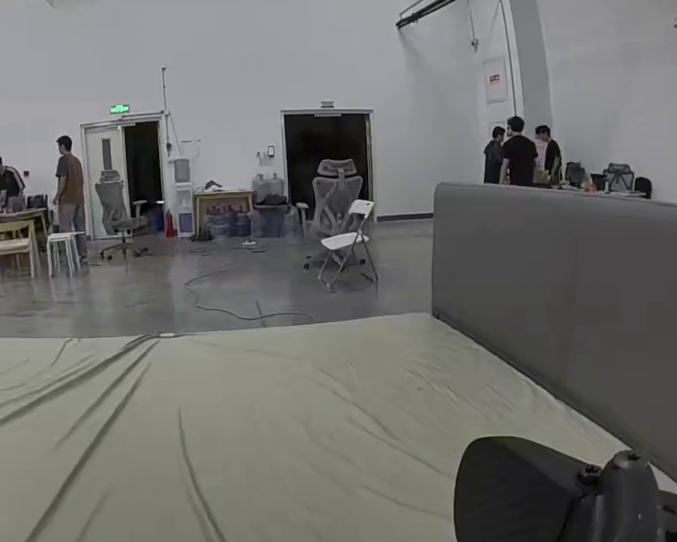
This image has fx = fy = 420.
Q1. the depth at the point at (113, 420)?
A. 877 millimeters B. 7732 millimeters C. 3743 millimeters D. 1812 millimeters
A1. A

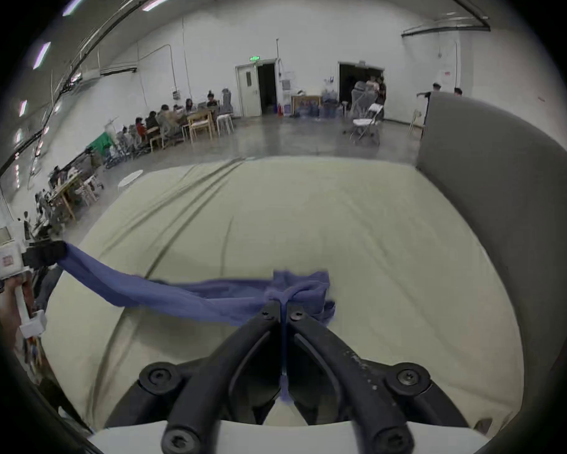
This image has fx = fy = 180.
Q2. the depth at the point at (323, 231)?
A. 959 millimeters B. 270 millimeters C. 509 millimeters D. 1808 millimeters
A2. C

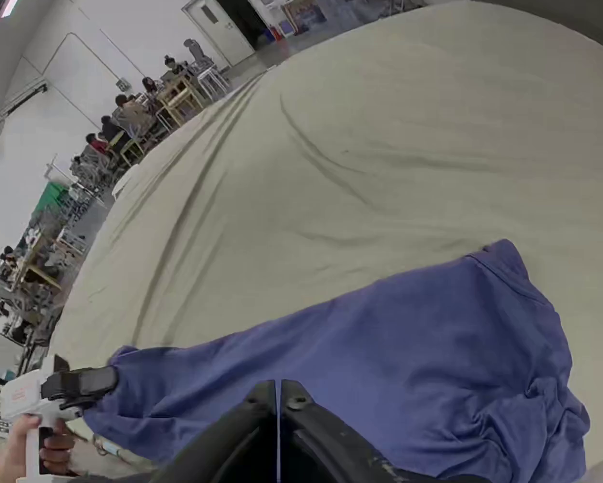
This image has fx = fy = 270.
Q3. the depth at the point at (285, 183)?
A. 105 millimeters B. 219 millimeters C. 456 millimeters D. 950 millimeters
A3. C

